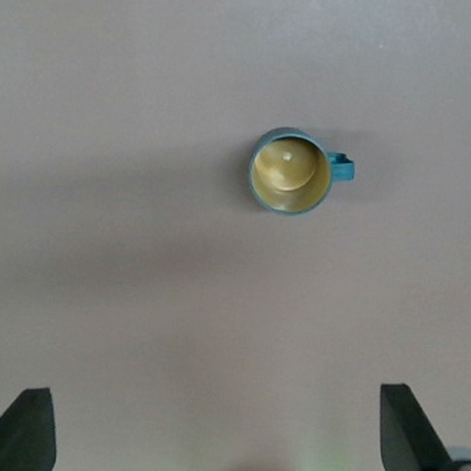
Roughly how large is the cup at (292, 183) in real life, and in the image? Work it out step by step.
Actual span: about 9.2 cm
Edge pixels: (277, 212), (315, 140)
Span in the image = sqrt((315 - 277)^2 + (212 - 140)^2) = 81 px
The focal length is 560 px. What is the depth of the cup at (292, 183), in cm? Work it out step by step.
Depth = focal length * actual span / span in the image = 560 * 9.2 / 81 = 63.6 cm
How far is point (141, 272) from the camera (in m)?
0.675
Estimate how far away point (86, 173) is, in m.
0.649
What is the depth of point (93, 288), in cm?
68.1
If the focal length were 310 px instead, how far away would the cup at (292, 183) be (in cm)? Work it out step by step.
Depth = focal length * actual span / span in the image = 310 * 9.2 / 81 = 35.2 cm
